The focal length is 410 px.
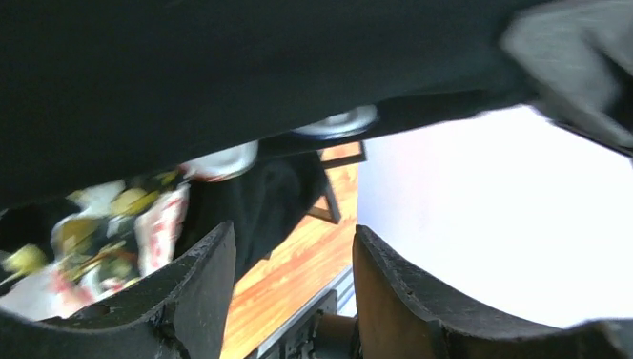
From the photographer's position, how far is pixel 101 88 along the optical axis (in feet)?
0.39

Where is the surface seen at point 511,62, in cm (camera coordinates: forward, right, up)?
(16.2, 7.5, 4.5)

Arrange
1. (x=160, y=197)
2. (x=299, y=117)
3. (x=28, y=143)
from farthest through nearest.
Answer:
1. (x=160, y=197)
2. (x=299, y=117)
3. (x=28, y=143)

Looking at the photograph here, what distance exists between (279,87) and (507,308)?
30.86 inches

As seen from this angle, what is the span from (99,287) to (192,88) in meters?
0.10

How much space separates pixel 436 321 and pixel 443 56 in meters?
0.11

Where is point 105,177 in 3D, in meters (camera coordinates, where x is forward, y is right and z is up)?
(0.124, -0.065, 0.001)

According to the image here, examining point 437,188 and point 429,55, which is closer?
point 429,55

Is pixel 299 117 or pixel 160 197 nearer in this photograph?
pixel 299 117

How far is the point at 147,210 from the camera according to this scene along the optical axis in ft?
0.64

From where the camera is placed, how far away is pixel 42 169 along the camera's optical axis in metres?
0.12

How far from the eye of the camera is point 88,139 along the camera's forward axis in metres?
0.12

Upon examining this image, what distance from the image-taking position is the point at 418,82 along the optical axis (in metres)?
0.15

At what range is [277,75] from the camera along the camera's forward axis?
0.445 feet

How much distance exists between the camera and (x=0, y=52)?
0.361ft

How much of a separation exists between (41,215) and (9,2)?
0.273 feet

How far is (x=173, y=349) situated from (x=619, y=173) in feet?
2.67

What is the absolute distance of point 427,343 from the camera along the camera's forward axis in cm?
6.5

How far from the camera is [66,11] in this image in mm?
114

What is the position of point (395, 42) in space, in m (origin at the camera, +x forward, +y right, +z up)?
(0.143, 0.027, 0.047)

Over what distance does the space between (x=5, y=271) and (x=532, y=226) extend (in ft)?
2.58

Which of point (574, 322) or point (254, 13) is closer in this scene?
point (254, 13)

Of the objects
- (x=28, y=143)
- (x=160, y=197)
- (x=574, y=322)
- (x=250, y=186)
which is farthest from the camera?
(x=574, y=322)
